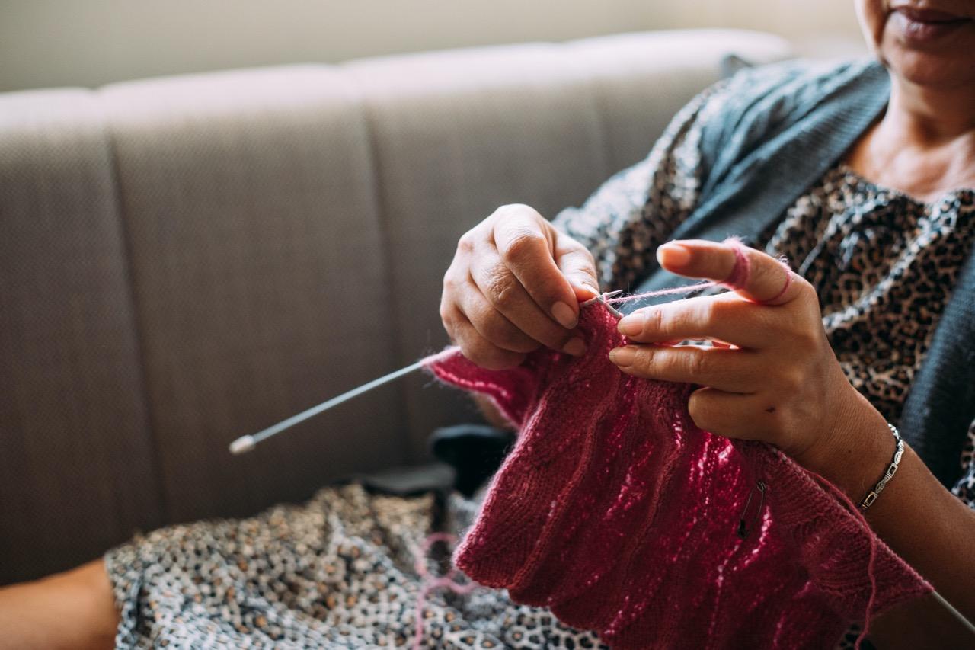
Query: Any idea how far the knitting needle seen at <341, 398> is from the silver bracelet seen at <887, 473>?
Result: 36.6 centimeters
